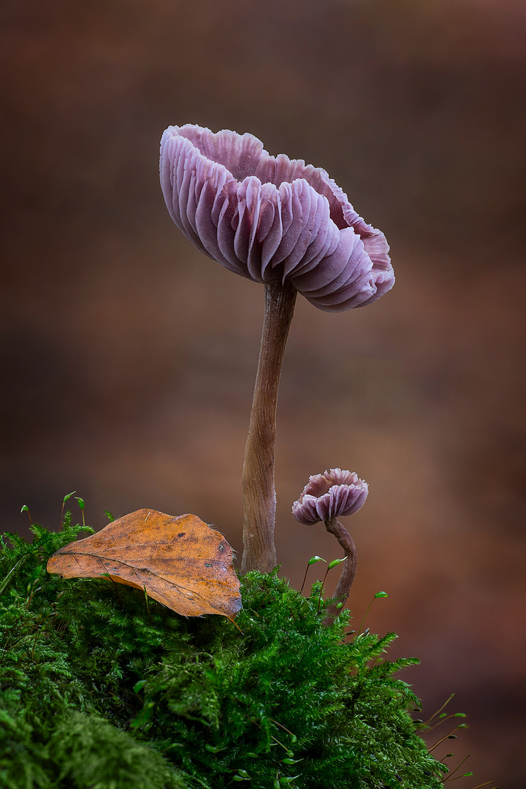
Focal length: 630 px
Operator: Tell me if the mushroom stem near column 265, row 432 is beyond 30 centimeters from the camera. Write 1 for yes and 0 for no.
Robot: 0
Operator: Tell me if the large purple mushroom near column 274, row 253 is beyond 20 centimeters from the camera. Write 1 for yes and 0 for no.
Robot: 0
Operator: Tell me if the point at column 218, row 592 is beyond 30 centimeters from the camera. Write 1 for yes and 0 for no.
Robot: 0
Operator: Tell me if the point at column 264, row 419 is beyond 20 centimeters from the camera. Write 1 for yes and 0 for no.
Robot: 0
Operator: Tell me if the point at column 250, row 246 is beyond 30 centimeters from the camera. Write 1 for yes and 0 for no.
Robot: 0
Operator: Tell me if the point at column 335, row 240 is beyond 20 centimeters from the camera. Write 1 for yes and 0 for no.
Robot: 0
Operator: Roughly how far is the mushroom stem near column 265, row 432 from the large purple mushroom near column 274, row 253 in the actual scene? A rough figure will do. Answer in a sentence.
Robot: Between the mushroom stem near column 265, row 432 and the large purple mushroom near column 274, row 253, the distance is 4 centimeters.
